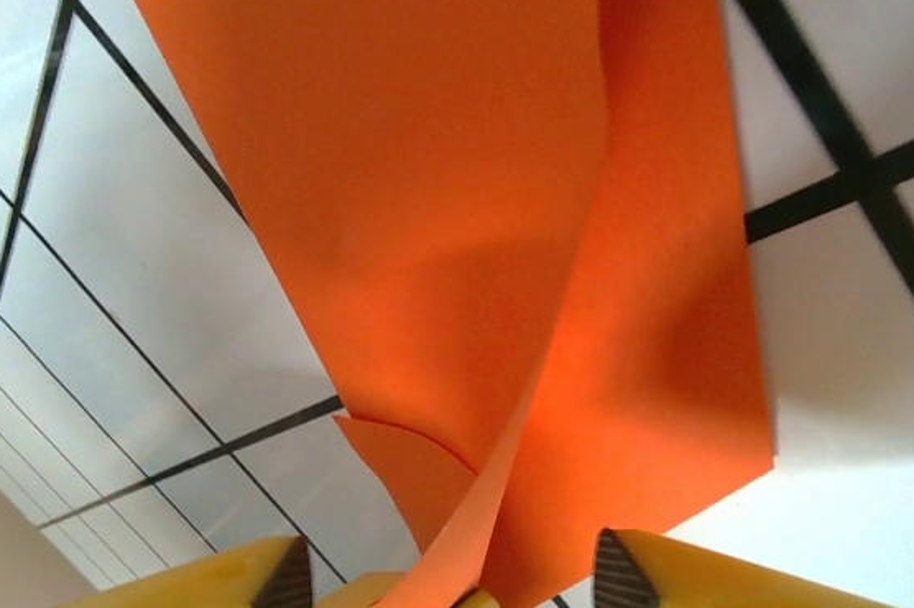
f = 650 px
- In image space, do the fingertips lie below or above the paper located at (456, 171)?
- below
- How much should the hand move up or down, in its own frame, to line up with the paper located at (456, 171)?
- up by 1.9 in
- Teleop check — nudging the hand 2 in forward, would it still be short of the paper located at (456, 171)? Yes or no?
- no
